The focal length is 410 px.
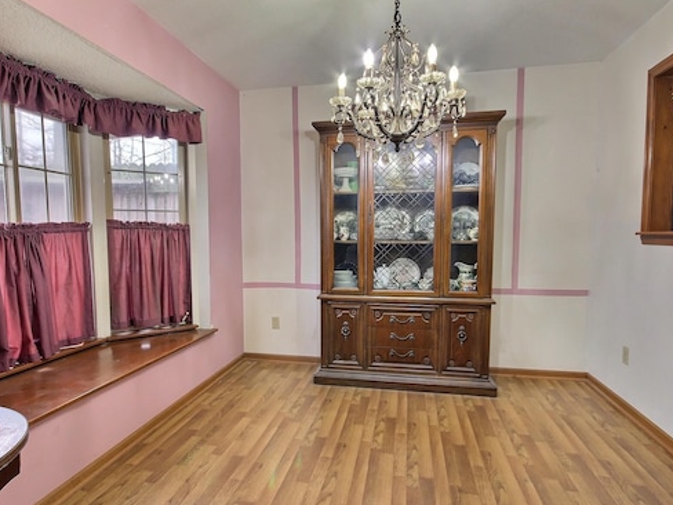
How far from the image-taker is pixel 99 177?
277 cm

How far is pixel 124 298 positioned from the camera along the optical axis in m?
2.94

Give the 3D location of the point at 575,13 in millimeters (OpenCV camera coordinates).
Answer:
(1459, -1466, 2615)

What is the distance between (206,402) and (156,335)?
0.65 meters

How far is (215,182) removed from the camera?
3.37 meters

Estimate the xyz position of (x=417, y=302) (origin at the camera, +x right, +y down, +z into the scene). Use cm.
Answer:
(63, 40, 327)

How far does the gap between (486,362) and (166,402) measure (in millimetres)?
2381

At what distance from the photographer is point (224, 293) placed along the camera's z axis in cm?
354

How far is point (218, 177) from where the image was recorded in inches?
135

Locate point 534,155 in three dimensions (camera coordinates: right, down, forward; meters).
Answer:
(1.63, -0.80, 3.50)

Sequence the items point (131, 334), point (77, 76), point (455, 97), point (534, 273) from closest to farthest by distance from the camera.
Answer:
point (455, 97) < point (77, 76) < point (131, 334) < point (534, 273)

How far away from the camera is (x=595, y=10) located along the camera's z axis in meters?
2.59

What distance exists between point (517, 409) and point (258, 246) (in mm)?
2546

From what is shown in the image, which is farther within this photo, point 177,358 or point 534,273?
point 534,273

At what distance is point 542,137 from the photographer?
11.4 feet

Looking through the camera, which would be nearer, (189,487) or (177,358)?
(189,487)

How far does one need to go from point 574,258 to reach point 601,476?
1.84 m

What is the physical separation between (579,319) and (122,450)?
3.55 m

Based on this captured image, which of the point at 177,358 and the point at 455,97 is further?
the point at 177,358

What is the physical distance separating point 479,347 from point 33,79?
11.3 ft

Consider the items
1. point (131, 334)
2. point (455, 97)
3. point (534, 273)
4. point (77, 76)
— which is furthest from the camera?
point (534, 273)

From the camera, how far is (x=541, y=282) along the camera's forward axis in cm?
355

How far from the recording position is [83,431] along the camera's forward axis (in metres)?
2.01
